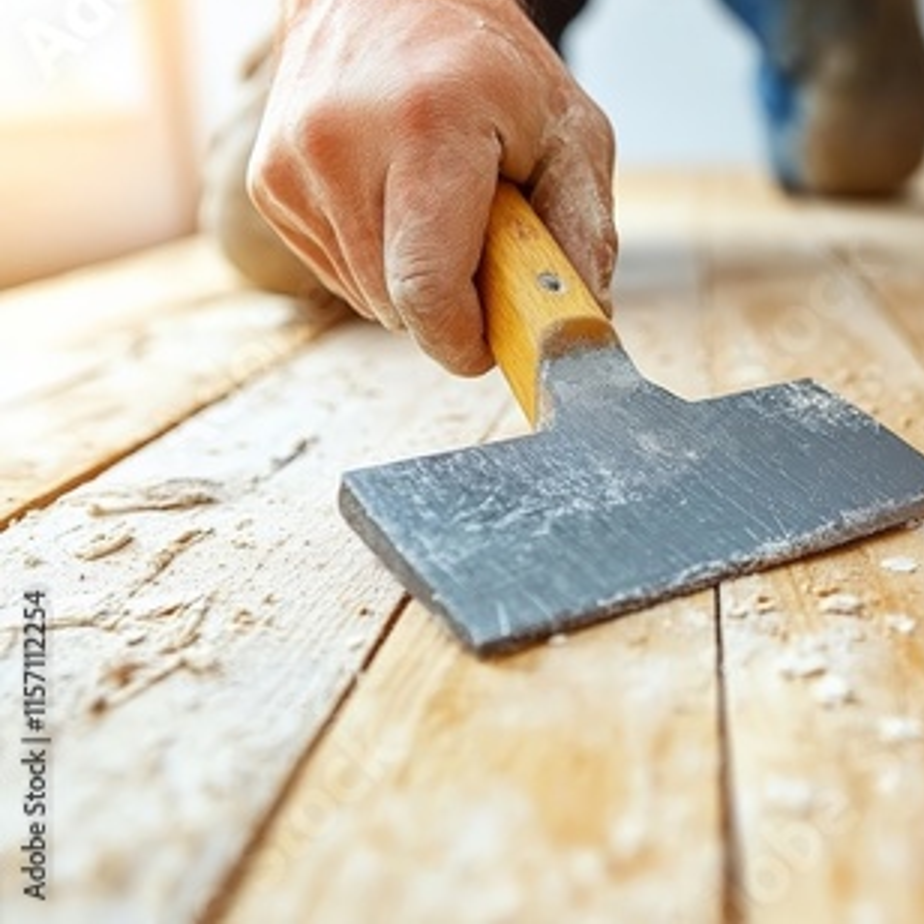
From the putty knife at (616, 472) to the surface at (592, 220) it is 8.0 cm.
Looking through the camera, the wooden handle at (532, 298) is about 53.5 cm away.
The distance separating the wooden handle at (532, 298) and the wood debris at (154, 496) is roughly 12.1 cm.
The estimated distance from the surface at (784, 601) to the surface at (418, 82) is 15.3 cm.
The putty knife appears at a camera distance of 51.2 cm.
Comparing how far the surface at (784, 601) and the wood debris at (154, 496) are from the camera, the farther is the wood debris at (154, 496).
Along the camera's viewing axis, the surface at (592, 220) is 56.0 cm out.
